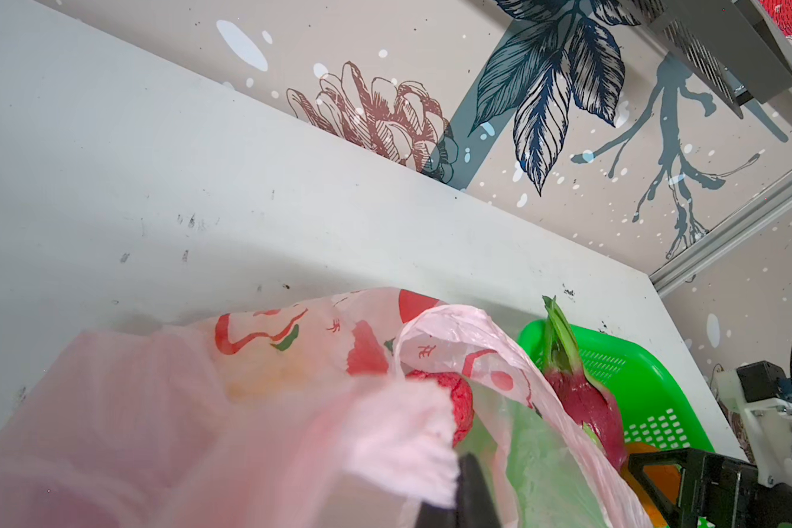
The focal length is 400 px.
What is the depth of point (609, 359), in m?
0.468
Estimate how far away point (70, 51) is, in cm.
39.5
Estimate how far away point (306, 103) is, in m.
0.545
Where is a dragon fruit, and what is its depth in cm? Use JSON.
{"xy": [587, 400], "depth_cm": 37.9}
